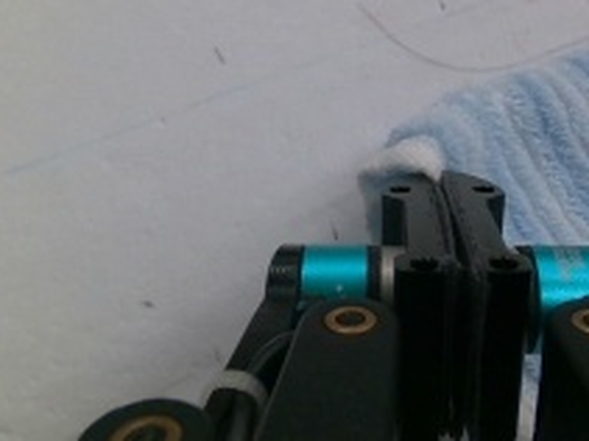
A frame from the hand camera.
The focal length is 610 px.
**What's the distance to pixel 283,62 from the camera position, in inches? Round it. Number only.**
6

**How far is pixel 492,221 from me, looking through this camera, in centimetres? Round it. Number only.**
9

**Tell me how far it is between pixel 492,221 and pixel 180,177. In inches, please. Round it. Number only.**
3

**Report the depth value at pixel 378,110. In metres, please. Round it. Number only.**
0.15

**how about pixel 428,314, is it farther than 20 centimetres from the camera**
no

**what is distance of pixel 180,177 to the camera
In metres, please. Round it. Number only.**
0.14

